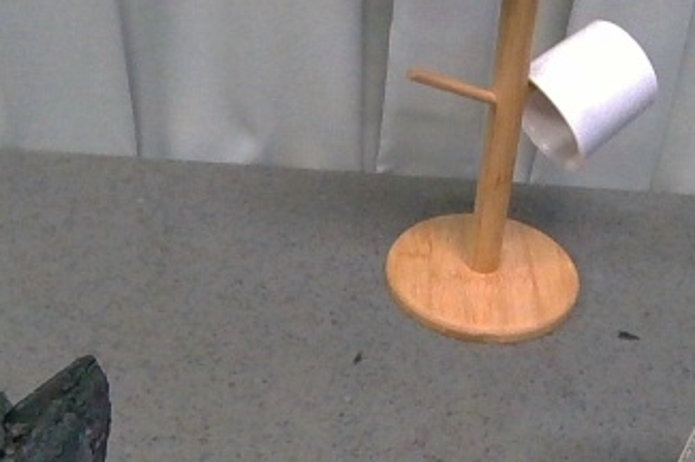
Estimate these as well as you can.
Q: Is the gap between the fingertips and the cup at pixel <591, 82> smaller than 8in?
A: nope
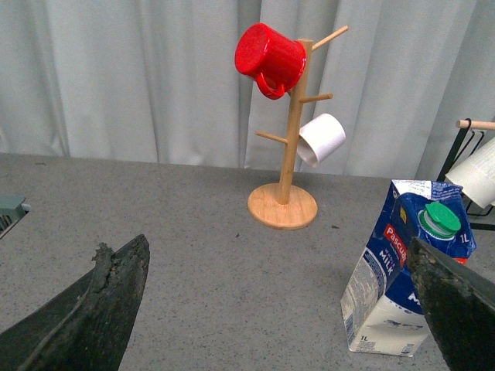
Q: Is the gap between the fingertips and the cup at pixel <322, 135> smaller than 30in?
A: yep
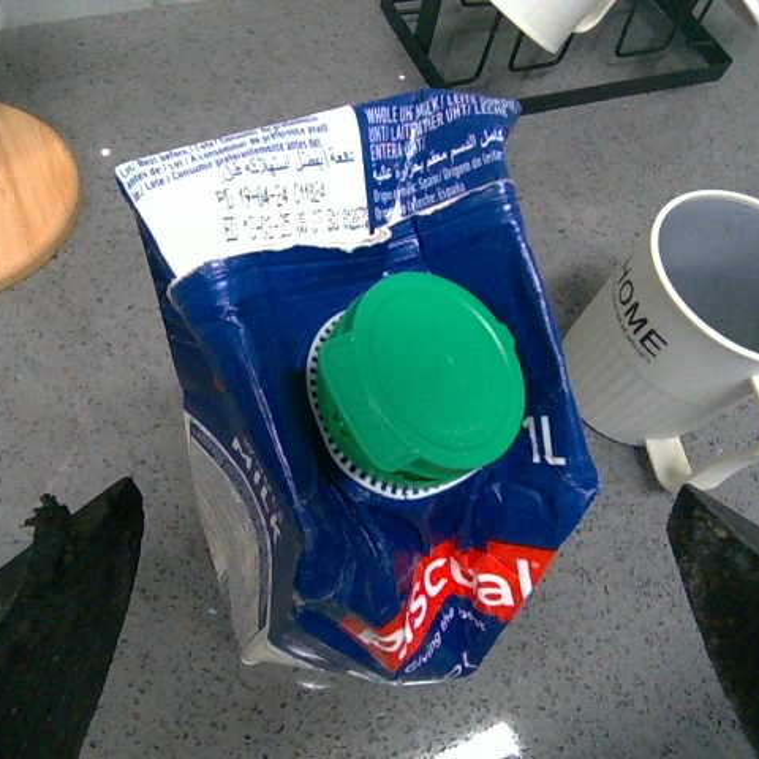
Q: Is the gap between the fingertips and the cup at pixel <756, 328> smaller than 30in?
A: yep
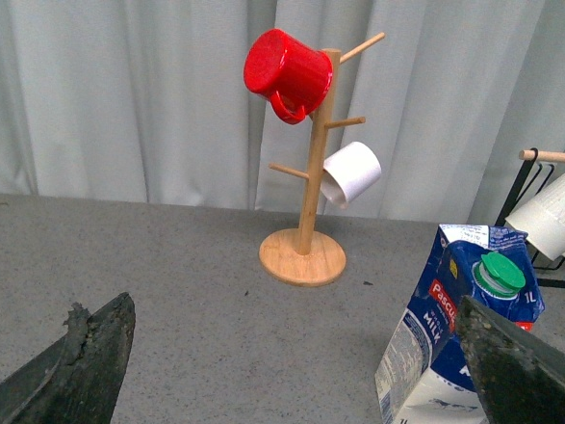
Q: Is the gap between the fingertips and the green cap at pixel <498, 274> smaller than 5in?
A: nope
